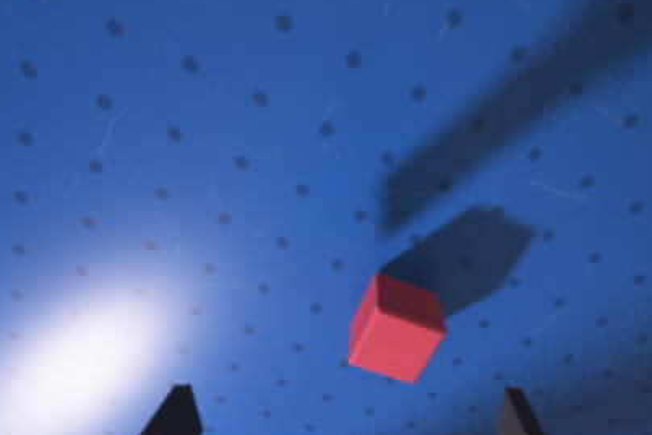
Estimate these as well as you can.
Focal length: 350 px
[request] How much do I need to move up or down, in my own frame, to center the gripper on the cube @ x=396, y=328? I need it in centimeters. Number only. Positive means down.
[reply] -1.7
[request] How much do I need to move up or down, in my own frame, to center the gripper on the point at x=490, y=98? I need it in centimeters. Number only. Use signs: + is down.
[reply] -9.4
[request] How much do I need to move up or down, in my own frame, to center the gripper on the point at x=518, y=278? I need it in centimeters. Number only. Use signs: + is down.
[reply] -2.2
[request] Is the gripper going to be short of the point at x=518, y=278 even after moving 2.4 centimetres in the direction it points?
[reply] yes
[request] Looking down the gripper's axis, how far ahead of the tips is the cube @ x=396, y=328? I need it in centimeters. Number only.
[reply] 2.1
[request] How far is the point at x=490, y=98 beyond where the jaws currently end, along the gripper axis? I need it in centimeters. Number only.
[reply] 4.9
